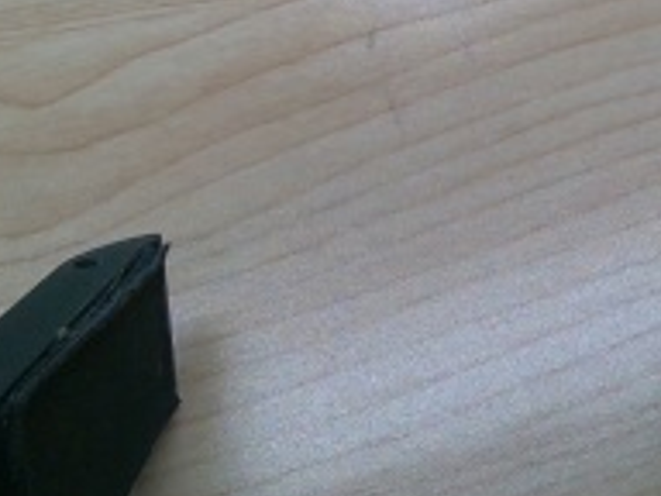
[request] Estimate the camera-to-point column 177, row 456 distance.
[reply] 102 millimeters
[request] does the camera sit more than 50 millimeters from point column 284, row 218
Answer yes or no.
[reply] Yes
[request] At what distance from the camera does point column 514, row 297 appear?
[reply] 108 millimeters
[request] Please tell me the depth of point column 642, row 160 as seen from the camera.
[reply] 117 millimeters
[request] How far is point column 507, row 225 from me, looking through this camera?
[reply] 113 millimeters
